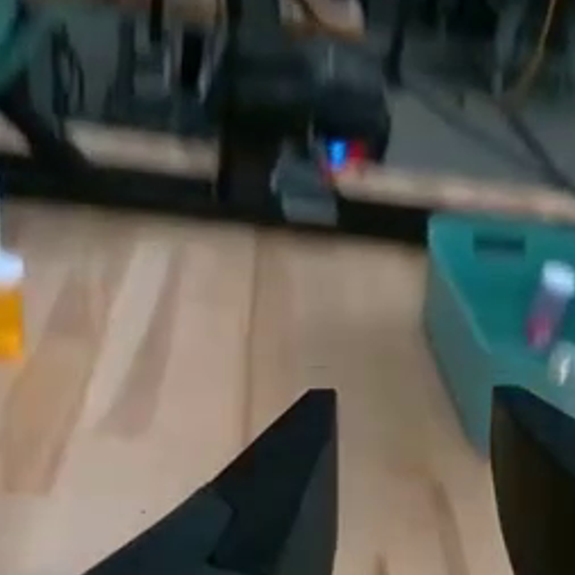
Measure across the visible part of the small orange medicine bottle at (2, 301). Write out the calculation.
Physical size ≈ 6.9 cm
Endpoints: (2, 253), (2, 360)
Size in pixels = 360 − 253 = 107 px
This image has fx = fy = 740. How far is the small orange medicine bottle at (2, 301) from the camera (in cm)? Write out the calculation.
Depth = focal length × physical size ÷ size in pixels = 740 × 6.9 ÷ 107 = 47.7 cm
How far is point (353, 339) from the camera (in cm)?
54.3
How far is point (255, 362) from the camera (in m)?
0.502
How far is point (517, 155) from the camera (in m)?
3.493
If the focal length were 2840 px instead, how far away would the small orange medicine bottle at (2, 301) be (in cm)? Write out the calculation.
Depth = focal length × physical size ÷ size in pixels = 2840 × 6.9 ÷ 107 = 183.1 cm
